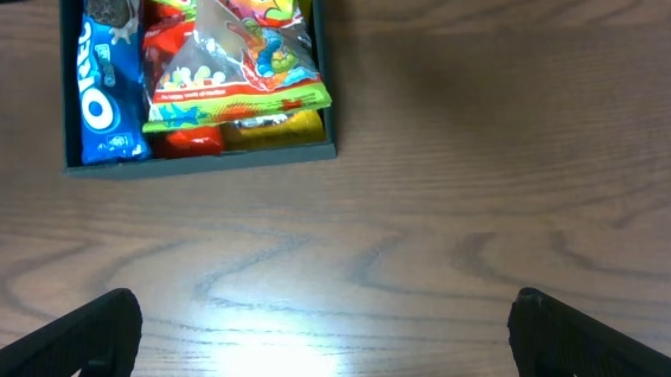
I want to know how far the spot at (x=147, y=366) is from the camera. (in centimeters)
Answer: 33.7
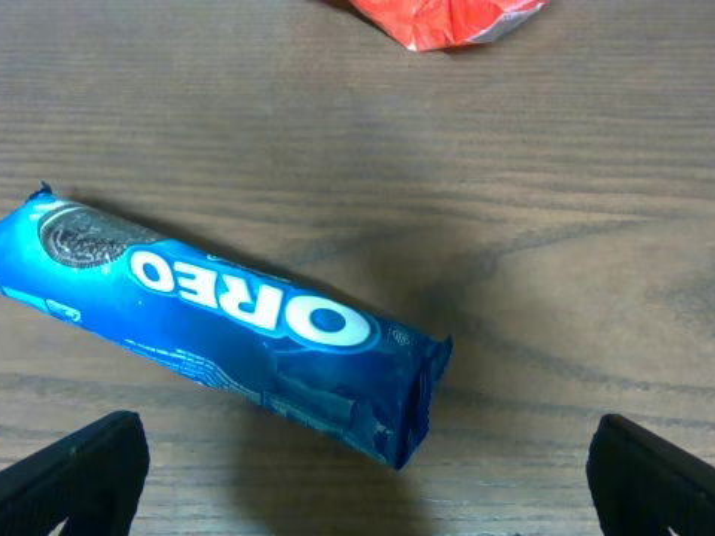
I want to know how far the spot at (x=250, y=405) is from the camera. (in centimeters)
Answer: 19.2
